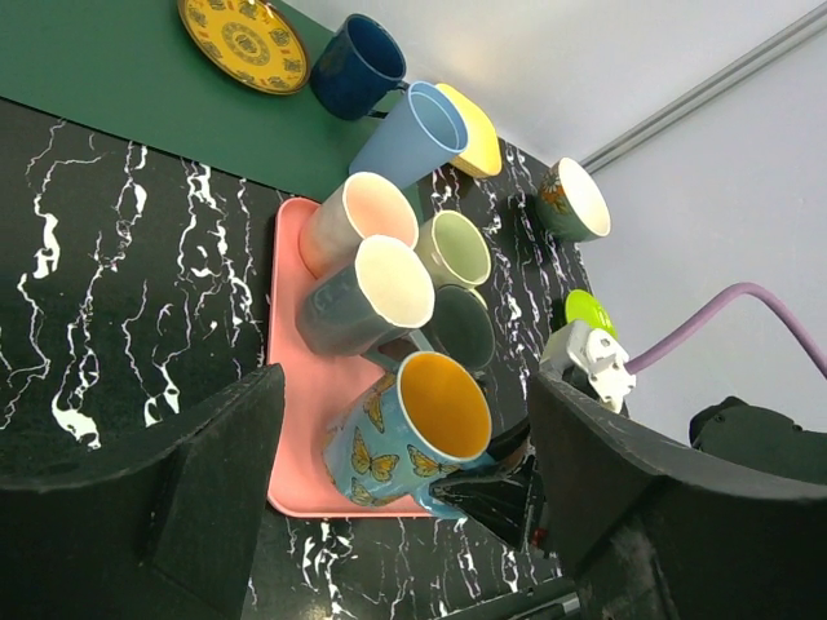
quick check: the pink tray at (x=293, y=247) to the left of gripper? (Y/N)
Y
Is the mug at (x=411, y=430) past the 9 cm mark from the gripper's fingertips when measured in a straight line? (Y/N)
Y
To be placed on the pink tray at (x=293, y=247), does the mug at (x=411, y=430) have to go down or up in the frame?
Up
